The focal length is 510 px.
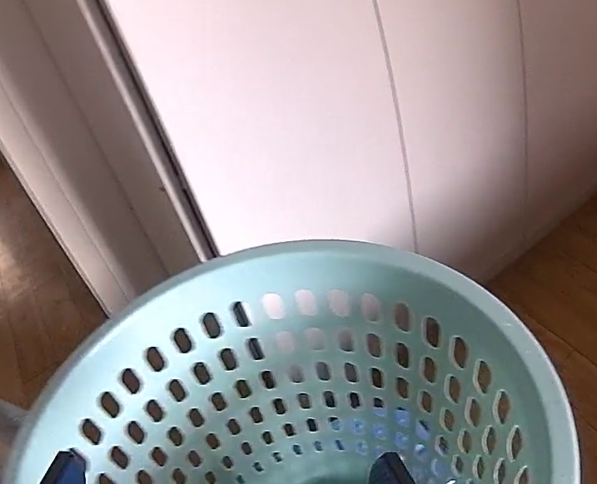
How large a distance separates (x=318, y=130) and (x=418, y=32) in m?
0.235

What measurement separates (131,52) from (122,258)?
2.729 feet

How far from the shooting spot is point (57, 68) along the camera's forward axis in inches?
38.24

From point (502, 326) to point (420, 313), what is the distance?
5.7 cm

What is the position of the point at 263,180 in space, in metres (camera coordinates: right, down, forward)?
(-0.044, -0.080, 0.669)

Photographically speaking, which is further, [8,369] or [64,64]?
[8,369]

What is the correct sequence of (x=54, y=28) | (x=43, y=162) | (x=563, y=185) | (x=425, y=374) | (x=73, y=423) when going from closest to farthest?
(x=73, y=423) < (x=425, y=374) < (x=54, y=28) < (x=43, y=162) < (x=563, y=185)

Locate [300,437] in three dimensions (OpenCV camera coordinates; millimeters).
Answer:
(3, 151, 379)

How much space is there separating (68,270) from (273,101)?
137.2 cm

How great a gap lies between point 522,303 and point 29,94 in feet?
3.842

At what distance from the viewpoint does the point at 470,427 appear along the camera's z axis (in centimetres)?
26.6

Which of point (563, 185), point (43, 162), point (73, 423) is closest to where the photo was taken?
point (73, 423)

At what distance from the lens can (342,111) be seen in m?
0.705

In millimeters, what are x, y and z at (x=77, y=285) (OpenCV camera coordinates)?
(-748, 132, 1630)

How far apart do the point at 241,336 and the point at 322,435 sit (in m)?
0.121

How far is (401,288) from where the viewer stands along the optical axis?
27.2 cm

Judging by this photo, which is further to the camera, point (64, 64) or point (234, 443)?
point (64, 64)

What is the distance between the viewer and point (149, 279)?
1.315 m

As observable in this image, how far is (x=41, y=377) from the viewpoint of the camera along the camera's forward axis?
1304mm

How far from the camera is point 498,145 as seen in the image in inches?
37.79

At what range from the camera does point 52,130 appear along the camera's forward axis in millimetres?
1019

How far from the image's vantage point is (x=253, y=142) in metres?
0.637

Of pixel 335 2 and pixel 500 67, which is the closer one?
pixel 335 2
